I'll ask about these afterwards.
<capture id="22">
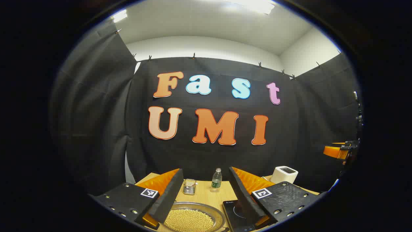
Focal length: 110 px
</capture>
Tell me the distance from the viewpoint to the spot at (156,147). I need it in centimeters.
roughly 82.6 centimetres
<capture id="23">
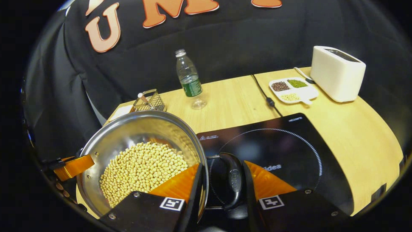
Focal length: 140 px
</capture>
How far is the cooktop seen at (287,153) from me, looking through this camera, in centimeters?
roughly 20.2 centimetres
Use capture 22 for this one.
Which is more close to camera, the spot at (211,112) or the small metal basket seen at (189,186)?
the small metal basket seen at (189,186)
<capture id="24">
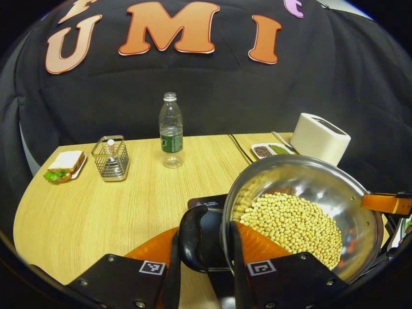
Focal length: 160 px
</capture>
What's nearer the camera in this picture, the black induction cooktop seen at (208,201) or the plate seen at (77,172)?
the black induction cooktop
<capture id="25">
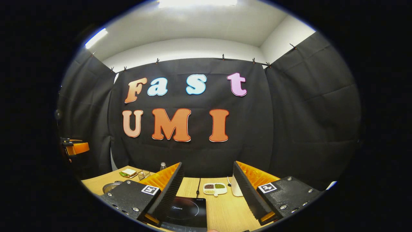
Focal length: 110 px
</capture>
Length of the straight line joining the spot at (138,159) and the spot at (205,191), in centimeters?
roughly 71.5 centimetres
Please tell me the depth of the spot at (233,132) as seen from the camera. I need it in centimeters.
roughly 84.7 centimetres
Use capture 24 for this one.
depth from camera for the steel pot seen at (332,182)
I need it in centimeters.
roughly 21.3 centimetres
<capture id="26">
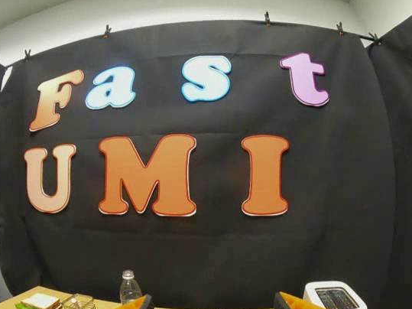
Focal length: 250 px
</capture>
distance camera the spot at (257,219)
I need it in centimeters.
roughly 76.3 centimetres
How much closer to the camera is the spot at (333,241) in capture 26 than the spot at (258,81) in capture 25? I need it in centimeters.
22.0 centimetres
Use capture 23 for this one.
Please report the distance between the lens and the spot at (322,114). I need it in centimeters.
roughly 27.7 centimetres
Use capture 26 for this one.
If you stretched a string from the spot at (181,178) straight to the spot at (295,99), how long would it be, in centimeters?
roughly 53.9 centimetres
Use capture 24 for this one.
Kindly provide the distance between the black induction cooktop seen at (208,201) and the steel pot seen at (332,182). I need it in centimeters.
roughly 24.2 centimetres
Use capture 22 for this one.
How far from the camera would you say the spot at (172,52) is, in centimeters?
roughly 121.2 centimetres
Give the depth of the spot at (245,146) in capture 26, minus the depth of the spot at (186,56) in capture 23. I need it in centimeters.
46.4 centimetres
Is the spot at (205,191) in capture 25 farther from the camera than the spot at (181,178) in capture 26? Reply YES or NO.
NO
